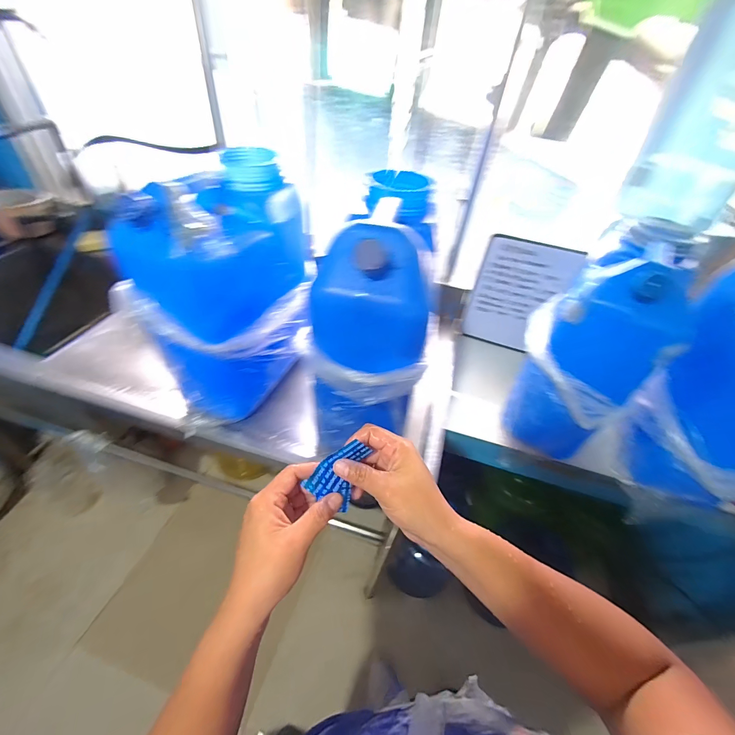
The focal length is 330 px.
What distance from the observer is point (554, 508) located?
1.19 metres

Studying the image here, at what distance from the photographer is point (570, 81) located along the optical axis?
1248mm

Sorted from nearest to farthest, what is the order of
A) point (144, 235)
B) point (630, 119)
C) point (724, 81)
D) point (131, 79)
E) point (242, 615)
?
point (242, 615) < point (144, 235) < point (724, 81) < point (131, 79) < point (630, 119)

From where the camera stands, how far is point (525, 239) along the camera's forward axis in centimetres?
83.1

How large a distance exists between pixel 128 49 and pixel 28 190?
0.57 metres

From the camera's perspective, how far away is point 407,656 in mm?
1153

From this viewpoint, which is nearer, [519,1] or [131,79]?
[519,1]

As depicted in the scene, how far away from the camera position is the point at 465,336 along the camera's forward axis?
1004 millimetres

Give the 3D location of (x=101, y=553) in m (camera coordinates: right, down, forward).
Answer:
(-1.014, 0.709, 1.277)

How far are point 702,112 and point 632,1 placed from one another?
90.3 cm

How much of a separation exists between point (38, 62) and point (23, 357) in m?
0.90

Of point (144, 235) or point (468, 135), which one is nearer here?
point (144, 235)

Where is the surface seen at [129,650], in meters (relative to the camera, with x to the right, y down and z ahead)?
(-0.763, 0.907, 1.074)

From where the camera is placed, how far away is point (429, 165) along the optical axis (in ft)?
2.76

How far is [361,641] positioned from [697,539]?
1.06 meters

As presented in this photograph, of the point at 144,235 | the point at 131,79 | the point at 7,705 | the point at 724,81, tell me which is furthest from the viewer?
the point at 131,79

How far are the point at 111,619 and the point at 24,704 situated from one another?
237 millimetres

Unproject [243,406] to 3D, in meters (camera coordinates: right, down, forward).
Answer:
(-0.248, 0.078, 0.671)

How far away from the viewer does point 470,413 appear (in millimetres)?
843

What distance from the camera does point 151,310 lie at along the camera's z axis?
47.6 centimetres

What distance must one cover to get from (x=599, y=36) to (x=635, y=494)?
4.804 ft

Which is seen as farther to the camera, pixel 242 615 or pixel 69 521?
pixel 69 521

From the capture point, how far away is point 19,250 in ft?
3.45
